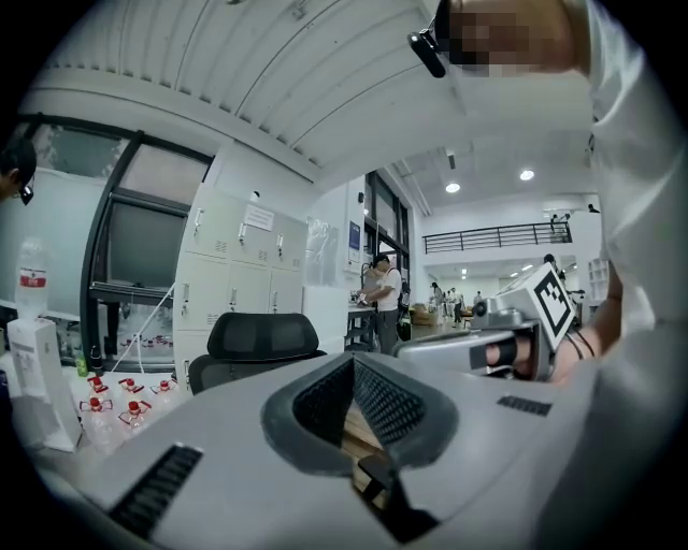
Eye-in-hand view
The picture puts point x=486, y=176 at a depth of 3.98 m.
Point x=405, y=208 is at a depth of 5.96 m.
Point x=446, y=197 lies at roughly 5.53 m from the camera.
